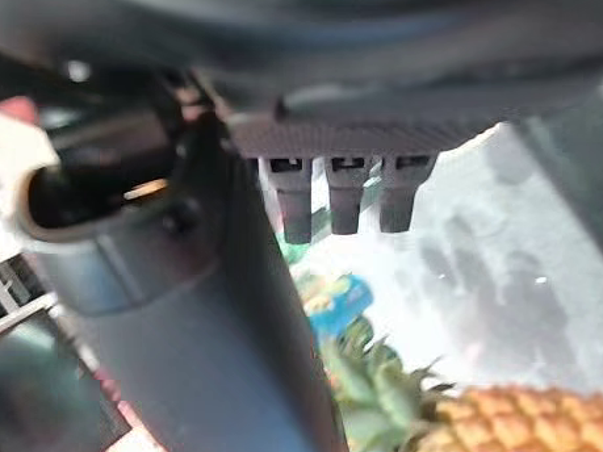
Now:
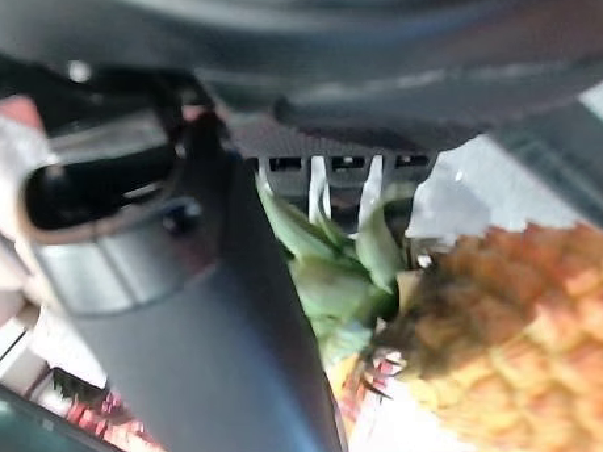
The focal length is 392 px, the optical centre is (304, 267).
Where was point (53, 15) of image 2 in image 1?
on the gripper
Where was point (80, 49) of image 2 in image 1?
on the gripper
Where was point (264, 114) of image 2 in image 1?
on the gripper
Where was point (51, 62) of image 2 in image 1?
on the gripper
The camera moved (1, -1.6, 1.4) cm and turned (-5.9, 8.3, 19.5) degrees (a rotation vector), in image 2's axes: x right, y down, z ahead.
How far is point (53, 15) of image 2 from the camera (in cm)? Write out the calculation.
In image 1: it moves with the camera, so can't triangulate
Depth by eye ≈ 4.4 cm
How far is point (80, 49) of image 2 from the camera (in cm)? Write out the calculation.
In image 1: it moves with the camera, so can't triangulate
Depth by eye ≈ 4.9 cm
